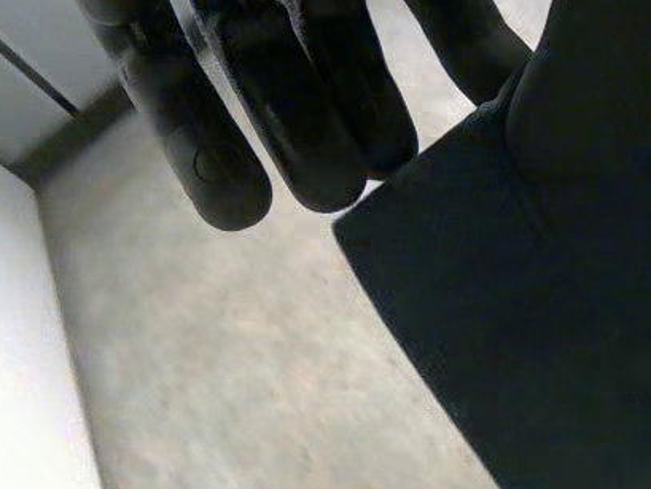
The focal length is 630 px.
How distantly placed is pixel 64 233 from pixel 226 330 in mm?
537

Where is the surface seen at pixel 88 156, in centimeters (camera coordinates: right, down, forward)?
(-49.2, -18.5, 136.2)

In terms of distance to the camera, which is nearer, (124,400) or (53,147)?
(124,400)

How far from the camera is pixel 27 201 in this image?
1.321 m

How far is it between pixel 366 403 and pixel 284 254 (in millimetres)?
277

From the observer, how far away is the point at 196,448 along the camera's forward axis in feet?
2.511

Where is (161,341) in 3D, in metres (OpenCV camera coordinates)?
(-0.225, 0.134, 0.908)

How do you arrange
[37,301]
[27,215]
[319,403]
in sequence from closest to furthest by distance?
[319,403], [37,301], [27,215]

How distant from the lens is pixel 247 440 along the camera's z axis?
0.730 m

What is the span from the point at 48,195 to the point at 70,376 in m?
0.539

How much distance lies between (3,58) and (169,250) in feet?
1.820

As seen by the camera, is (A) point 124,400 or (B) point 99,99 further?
(B) point 99,99

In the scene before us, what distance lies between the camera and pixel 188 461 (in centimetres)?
76.1

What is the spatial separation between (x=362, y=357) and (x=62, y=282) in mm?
653

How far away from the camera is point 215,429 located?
766 mm

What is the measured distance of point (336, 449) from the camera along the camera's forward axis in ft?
2.166

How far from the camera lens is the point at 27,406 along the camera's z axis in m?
0.821

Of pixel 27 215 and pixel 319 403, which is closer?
pixel 319 403

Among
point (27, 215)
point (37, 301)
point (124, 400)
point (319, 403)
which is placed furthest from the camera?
point (27, 215)

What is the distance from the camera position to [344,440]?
66.1 centimetres

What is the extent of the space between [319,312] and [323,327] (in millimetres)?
23

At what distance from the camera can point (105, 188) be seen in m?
1.245

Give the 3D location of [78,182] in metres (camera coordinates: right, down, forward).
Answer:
(-0.492, -0.127, 1.315)
